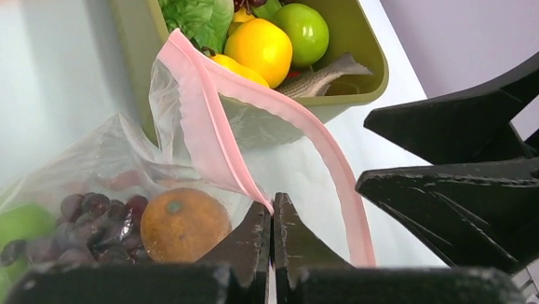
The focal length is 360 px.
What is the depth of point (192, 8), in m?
0.372
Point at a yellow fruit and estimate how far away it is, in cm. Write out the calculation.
Pixel: (258, 46)
Edges: (237, 30), (288, 68)
Size in pixels = sqrt((288 - 237)**2 + (68 - 30)**2) = 64 px
True size ~ 7.0 cm
Distance = focal length * true size / size in pixels = 360 * 7.0 / 64 = 39.4 cm
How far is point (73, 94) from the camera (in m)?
0.386
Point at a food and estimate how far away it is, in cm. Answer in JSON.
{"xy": [200, 8], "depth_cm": 37.3}
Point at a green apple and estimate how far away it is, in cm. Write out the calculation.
Pixel: (302, 22)
Edges: (291, 3), (317, 60)
Size in pixels = sqrt((317 - 291)**2 + (60 - 3)**2) = 63 px
True size ~ 7.6 cm
Distance = focal length * true size / size in pixels = 360 * 7.6 / 63 = 43.4 cm
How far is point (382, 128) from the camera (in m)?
0.248
